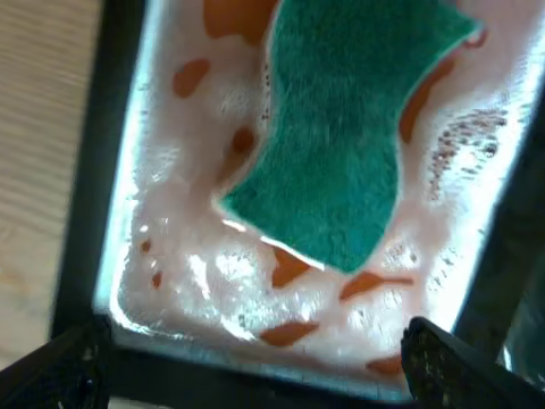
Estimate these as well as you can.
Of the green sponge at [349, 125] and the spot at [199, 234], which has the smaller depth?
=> The green sponge at [349, 125].
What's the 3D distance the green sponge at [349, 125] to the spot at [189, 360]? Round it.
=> 0.13 metres.
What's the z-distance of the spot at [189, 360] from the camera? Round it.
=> 0.18 metres.
